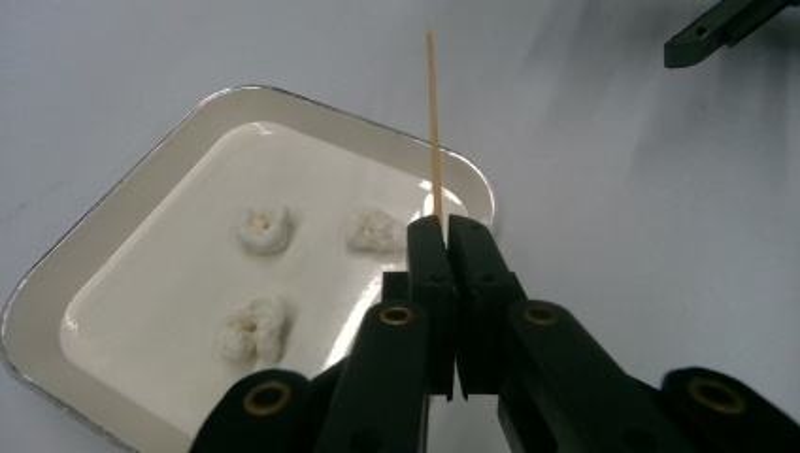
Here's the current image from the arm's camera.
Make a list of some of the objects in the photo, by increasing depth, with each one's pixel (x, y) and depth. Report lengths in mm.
- white tray: [117, 323]; 160 mm
- white cotton ball: [266, 229]; 169 mm
- white cotton ball: [374, 229]; 171 mm

